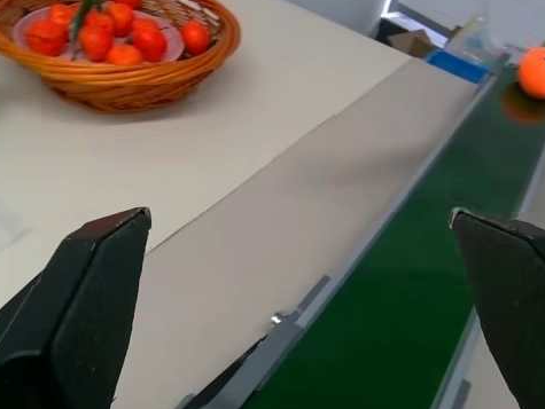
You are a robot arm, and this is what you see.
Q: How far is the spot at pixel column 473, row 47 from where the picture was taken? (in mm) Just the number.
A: 1152
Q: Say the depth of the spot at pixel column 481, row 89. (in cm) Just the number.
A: 51.6
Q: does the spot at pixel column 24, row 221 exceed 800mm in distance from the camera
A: No
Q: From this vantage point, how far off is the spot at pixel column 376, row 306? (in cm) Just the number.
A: 27.2
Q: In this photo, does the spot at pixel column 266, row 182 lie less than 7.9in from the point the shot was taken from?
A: No
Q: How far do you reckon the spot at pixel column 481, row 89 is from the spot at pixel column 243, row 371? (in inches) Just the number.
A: 17.3
